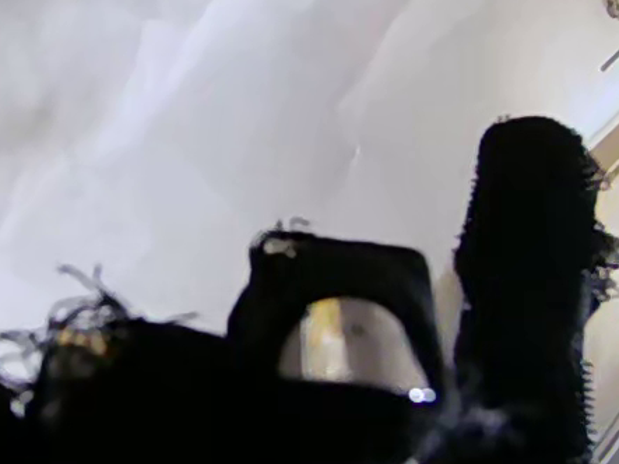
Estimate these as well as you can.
Q: The spot at pixel (243, 53) — depth in centimetres?
A: 54.1cm
Q: In terms of distance to the camera, which is greater: the spot at pixel (137, 288) or the spot at pixel (340, 206)?
A: The spot at pixel (340, 206)
Q: i need the depth for the spot at pixel (499, 74)
In centimetres, please.
A: 65.7cm
Q: From where the camera sits, does the spot at pixel (337, 48) lie nearer than the spot at pixel (168, 259)? (yes/no)
A: No
